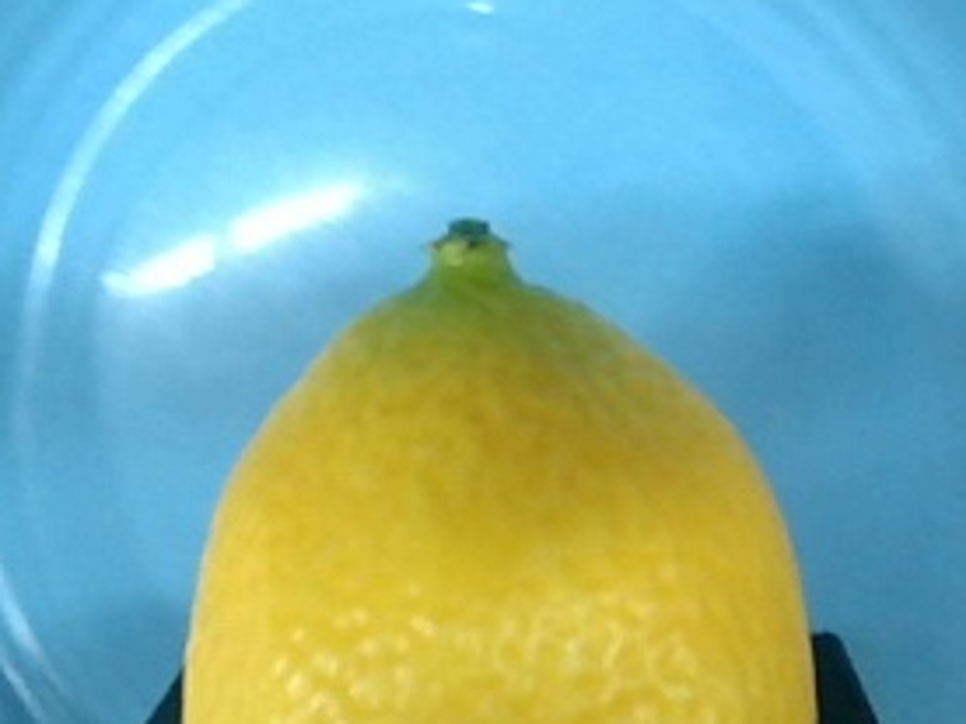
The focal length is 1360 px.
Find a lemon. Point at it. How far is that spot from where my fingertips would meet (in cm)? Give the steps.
Where the fingertips would meet: at (525, 683), depth ≈ 16.4 cm
Lemon: at (502, 676), depth ≈ 11.0 cm
Forward = object depth − fingertip depth = 11.0 − 16.4 = -5.4 cm
Right of the fingertips ≈ 0.2 cm
Down from the fingertips ≈ -2.0 cm
Total distance = √(forward² + right² + down²) = √((-5.4)² + 0.2² + (-2.0)²) = 5.8 cm
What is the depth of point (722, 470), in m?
0.13
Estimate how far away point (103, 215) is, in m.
0.20
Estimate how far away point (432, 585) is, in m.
0.11
